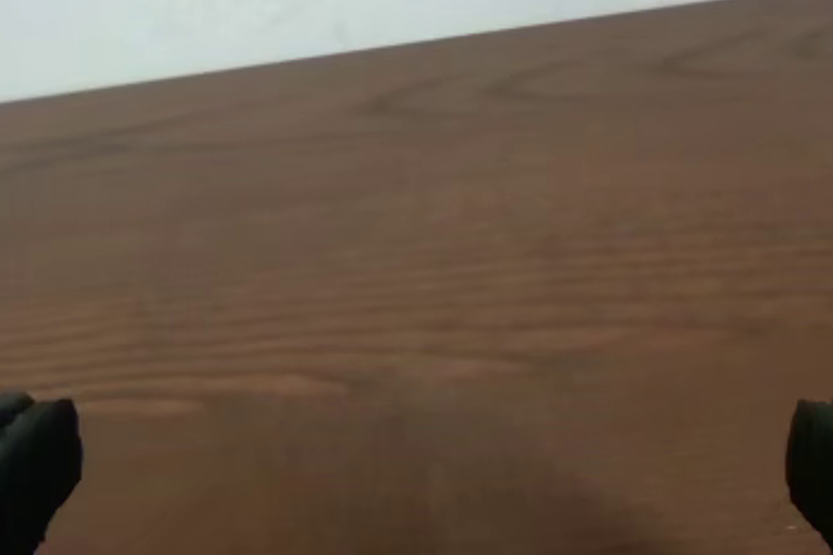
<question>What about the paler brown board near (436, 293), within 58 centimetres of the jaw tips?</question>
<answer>Yes.</answer>
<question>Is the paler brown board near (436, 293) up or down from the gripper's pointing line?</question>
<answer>Down.</answer>
